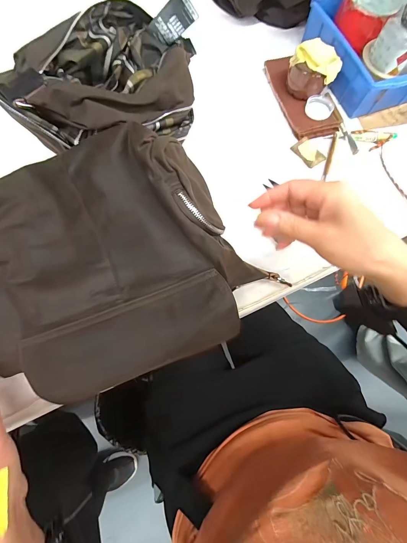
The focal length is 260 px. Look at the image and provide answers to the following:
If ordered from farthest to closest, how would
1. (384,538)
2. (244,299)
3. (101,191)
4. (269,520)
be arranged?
(244,299) > (101,191) > (269,520) > (384,538)

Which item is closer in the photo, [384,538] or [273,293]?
[384,538]

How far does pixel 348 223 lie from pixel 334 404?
0.32 m

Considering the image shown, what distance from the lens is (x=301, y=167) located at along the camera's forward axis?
40.8 cm

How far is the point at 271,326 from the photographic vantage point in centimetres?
48.3

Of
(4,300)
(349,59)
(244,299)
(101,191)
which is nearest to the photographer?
(4,300)

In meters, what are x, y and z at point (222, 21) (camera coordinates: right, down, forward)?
(0.034, -0.451, 0.468)

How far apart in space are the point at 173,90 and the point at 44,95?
0.16m

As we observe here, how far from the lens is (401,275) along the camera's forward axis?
0.21 m

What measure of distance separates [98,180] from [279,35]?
440 millimetres

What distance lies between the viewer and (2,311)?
256mm

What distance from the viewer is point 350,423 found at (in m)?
0.37

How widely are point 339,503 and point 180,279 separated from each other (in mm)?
232

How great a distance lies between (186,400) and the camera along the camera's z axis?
0.45 m

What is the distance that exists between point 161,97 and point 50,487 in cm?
71.9

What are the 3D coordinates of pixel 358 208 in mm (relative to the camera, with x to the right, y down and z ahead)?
(127, -51, 212)

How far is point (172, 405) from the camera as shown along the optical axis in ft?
1.44

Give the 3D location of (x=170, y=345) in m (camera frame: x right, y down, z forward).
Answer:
(-0.038, 0.083, 0.291)

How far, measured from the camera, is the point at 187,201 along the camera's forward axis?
0.898ft

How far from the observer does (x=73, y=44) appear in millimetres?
308

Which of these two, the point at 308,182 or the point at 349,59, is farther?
the point at 349,59

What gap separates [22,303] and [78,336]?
0.213ft

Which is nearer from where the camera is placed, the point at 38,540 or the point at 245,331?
the point at 38,540
